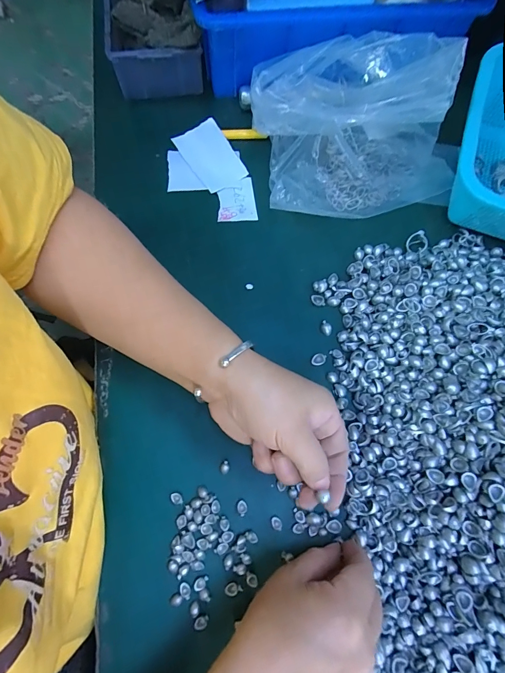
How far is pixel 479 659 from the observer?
23.6cm

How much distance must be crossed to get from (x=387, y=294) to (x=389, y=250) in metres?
0.054

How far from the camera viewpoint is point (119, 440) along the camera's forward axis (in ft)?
0.964

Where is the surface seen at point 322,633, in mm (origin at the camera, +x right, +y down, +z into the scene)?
(39, 166, 194)

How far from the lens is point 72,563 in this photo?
0.688ft

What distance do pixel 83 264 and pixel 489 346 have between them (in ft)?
1.007

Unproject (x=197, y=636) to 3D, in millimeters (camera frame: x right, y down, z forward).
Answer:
(-40, 221, 255)

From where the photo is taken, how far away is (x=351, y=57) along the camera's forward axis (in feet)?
1.074

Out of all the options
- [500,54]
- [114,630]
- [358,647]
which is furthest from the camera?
[500,54]

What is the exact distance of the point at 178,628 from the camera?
25.6cm

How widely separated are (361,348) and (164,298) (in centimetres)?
17.9

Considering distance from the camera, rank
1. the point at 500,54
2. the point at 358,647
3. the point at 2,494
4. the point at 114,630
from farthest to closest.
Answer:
the point at 500,54, the point at 114,630, the point at 358,647, the point at 2,494

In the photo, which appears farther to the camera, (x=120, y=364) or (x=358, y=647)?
(x=120, y=364)

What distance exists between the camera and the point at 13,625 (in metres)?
0.159

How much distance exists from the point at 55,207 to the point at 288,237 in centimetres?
21.1

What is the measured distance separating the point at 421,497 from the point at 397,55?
1.263ft

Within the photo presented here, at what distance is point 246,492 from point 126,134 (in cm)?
38.0

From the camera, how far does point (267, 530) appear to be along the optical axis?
27.6 centimetres

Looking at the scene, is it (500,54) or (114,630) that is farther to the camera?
(500,54)

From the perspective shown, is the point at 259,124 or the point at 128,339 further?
the point at 259,124

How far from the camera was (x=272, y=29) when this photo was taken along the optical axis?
32.7 cm

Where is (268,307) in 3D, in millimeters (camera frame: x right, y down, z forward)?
(16, -28, 332)

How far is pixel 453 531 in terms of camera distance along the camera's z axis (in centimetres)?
25.0
